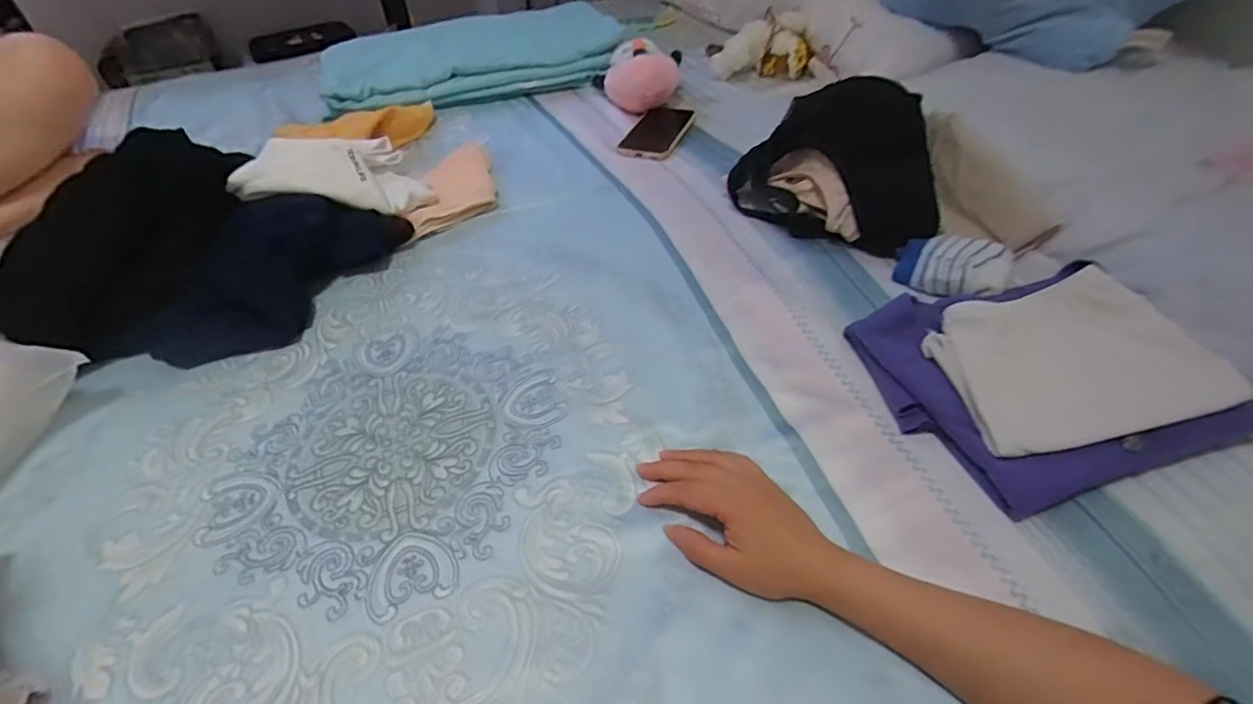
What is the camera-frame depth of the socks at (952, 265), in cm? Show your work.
Opposite edges: (896, 259), (1010, 273)
Real size across the view ≈ 11.6 cm
Size in pixels = √((1010 - 896)² + (273 - 259)²) = 115 px
Focal length ≈ 590 px
Depth = focal length × real size / size in pixels = 590 × 11.6 / 115 = 59.5 cm
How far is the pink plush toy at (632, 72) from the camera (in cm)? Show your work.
Opposite edges: (676, 50), (632, 114)
Real size across the view ≈ 11.9 cm
Size in pixels = √((676 - 632)² + (114 - 50)²) = 78 px
Depth = focal length × real size / size in pixels = 590 × 11.9 / 78 = 90.0 cm
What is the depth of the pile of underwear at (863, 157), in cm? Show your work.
Opposite edges: (727, 176), (933, 174)
Real size across the view ≈ 23.7 cm
Size in pixels = √((933 - 727)² + (176 - 174)²) = 206 px
Depth = focal length × real size / size in pixels = 590 × 23.7 / 206 = 67.9 cm
